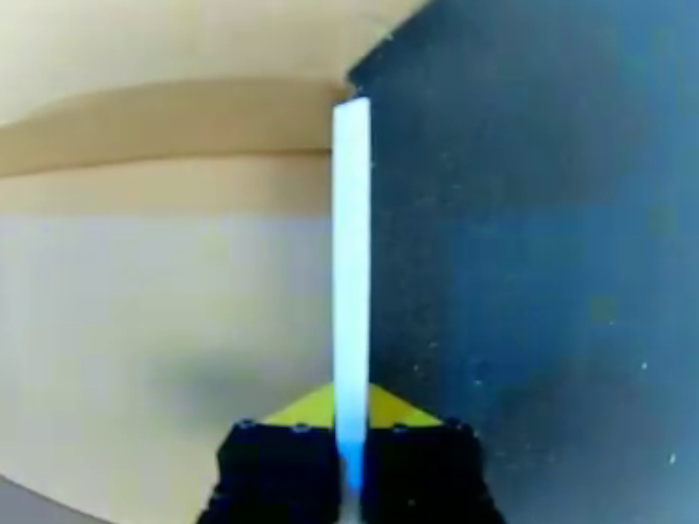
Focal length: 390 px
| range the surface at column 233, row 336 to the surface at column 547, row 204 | 0.10 m |
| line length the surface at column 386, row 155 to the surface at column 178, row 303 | 0.07 m |
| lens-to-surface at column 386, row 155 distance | 0.10 m |
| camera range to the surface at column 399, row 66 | 0.10 m |
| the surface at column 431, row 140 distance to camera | 0.10 m |
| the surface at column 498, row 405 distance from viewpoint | 0.11 m |
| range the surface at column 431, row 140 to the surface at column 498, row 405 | 0.08 m |
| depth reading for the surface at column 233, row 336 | 0.11 m |
